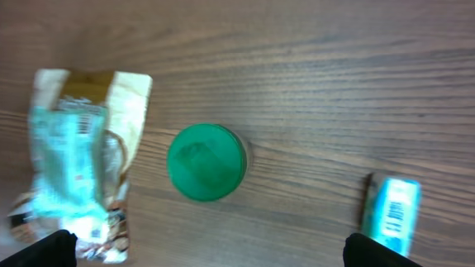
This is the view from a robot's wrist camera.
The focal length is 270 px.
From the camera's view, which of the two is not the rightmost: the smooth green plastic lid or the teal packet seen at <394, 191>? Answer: the smooth green plastic lid
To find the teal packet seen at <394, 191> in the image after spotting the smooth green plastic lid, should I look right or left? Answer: right
